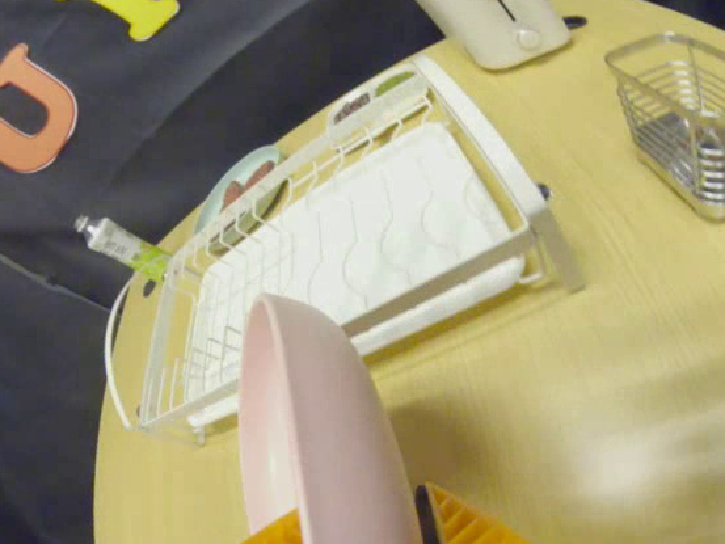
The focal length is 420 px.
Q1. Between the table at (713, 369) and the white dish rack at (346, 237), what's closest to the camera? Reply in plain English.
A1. Of the two, the table at (713, 369) and the white dish rack at (346, 237), the one nearest the camera is the table.

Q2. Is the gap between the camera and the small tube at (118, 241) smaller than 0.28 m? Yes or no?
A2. no

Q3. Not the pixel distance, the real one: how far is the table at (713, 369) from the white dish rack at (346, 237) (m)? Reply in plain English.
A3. Measured in 3D, the distance from the table at (713, 369) to the white dish rack at (346, 237) is 0.331 m.

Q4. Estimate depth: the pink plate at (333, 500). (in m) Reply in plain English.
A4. The photo places the pink plate at (333, 500) at a depth of 0.078 m.

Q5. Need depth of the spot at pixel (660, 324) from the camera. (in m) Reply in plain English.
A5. The distance from the camera to the spot at pixel (660, 324) is 0.182 m.

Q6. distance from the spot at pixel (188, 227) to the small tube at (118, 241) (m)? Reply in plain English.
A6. Measured point to point, the spot at pixel (188, 227) and the small tube at (118, 241) are 0.250 m apart.

